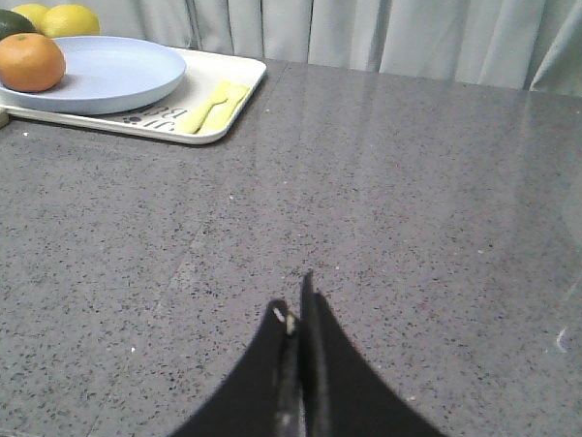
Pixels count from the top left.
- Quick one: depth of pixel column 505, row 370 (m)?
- 0.292 m.
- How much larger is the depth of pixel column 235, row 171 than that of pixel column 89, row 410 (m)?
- 0.203 m.
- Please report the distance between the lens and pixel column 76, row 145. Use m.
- 0.469 m.
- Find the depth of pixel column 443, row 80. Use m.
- 0.713 m.
